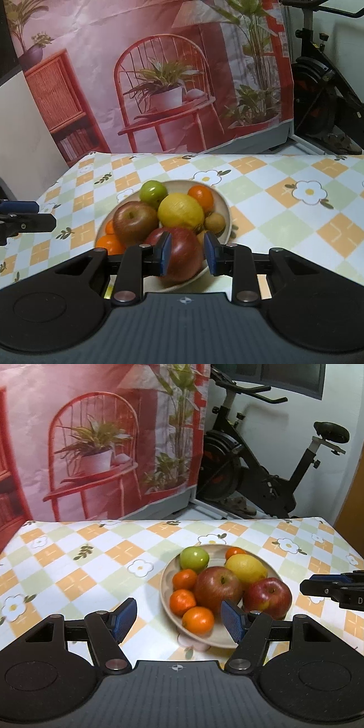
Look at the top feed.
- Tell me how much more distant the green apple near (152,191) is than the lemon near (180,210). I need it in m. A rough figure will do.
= 0.07
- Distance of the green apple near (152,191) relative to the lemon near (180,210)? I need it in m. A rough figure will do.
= 0.08
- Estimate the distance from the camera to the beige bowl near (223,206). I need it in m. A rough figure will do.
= 0.27
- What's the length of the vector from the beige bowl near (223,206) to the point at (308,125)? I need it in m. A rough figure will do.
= 1.17
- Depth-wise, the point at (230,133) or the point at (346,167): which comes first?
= point at (346,167)
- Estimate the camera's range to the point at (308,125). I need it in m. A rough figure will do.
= 1.10
